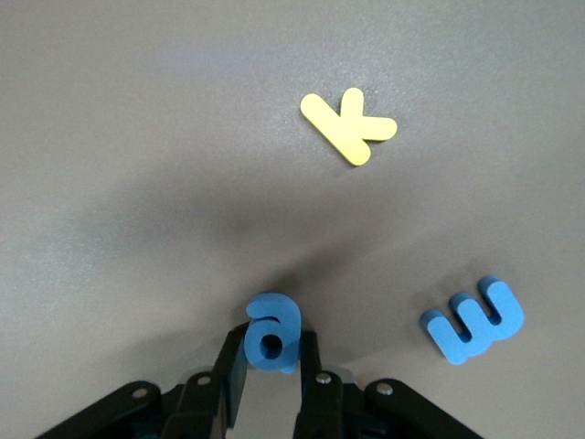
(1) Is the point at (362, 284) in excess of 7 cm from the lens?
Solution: yes
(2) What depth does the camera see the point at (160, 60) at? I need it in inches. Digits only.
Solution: 5.4
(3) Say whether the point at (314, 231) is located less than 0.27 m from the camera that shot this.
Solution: yes
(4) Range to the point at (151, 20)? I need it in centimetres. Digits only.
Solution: 13.5
